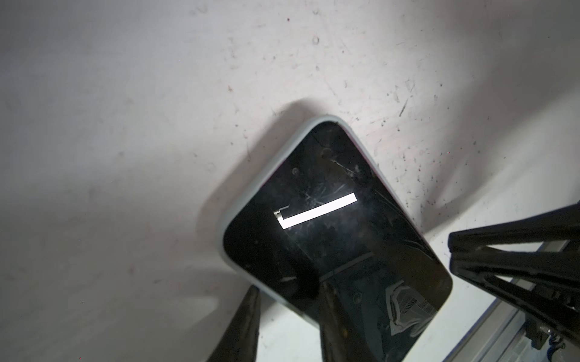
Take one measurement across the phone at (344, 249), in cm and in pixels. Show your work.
Real size ≈ 7.2 cm
Edges: (294, 311), (392, 191)
Apparent size = √((392 - 294)² + (311 - 191)²) = 155 px
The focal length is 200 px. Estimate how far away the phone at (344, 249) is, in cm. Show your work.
Depth = focal length · real size / apparent size = 200 · 7.2 / 155 = 9.3 cm
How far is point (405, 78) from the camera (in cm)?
11.7
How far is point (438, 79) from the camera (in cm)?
12.9
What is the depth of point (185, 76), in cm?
7.3
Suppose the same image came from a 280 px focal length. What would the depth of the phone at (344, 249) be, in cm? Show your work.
Depth = focal length · real size / apparent size = 280 · 7.2 / 155 = 13.0 cm
